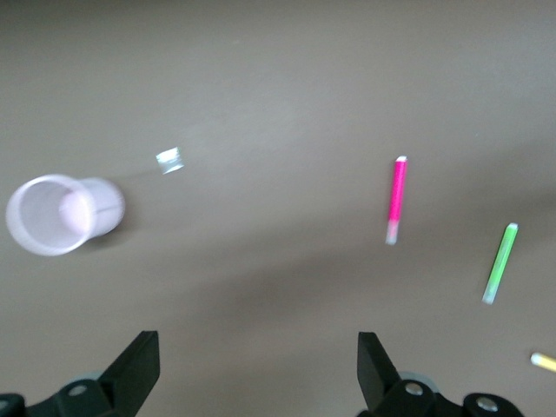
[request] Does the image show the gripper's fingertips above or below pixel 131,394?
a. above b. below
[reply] a.
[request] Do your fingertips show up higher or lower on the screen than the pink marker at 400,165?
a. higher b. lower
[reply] b.
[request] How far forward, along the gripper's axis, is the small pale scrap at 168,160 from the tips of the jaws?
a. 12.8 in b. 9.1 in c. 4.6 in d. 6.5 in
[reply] a.
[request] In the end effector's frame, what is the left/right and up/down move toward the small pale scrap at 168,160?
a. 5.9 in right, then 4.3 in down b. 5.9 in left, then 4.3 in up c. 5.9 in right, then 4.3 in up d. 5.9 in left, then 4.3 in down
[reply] b.
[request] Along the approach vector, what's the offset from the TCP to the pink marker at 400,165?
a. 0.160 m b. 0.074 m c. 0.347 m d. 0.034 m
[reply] c.
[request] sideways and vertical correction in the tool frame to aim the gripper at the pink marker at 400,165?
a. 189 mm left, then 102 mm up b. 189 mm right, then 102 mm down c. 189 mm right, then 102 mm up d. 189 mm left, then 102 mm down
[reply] c.
